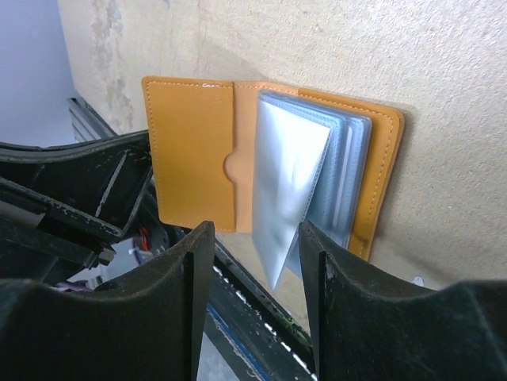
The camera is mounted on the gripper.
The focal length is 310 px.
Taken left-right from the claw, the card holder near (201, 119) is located 1.3 in to the left.
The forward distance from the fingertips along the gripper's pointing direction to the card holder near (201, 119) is 2.7 in.
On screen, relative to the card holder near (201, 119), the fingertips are lower.
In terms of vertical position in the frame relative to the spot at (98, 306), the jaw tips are further up.
